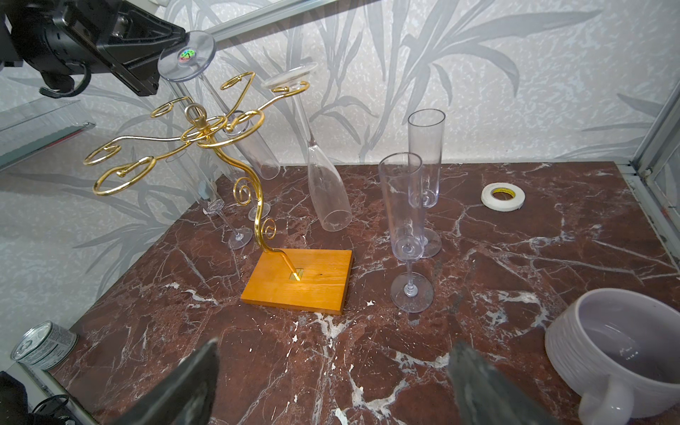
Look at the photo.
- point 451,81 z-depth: 53.9 cm.
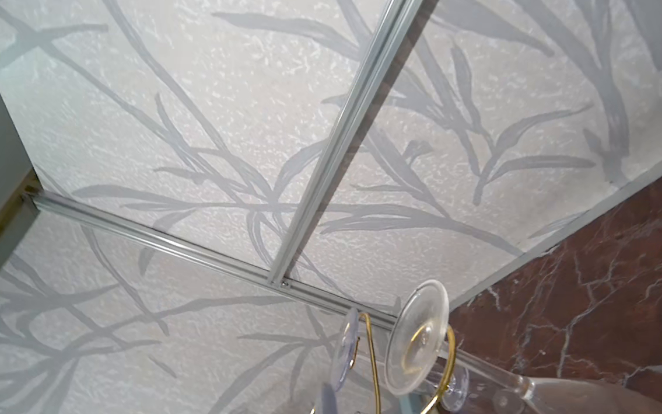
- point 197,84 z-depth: 60.7 cm.
